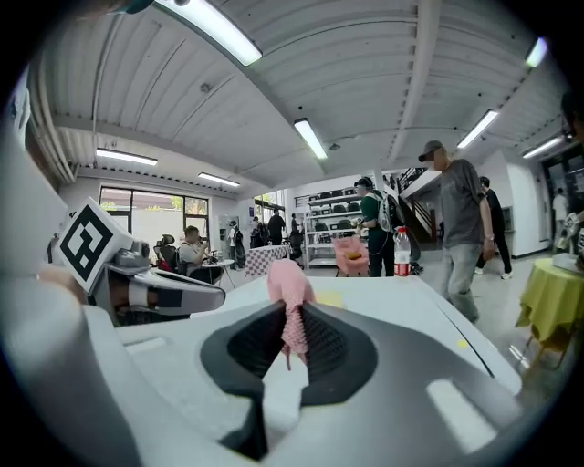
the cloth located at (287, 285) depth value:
0.1 m
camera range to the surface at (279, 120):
2.0 m
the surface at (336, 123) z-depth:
2.1 m
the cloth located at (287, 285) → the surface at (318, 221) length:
3.9 m
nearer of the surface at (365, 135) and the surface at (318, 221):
The surface at (365, 135)
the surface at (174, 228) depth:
3.5 m
